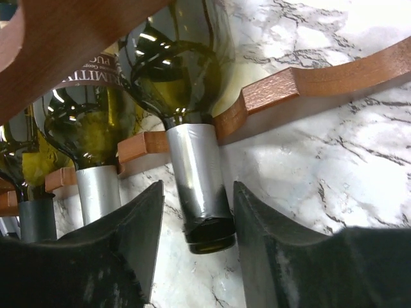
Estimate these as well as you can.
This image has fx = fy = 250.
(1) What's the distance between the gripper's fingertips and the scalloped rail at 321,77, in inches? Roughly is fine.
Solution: 4 inches
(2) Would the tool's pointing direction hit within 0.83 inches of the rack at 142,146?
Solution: No
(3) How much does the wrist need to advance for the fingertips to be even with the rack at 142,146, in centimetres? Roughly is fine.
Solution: 3 centimetres
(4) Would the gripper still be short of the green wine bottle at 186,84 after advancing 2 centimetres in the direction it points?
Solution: Yes
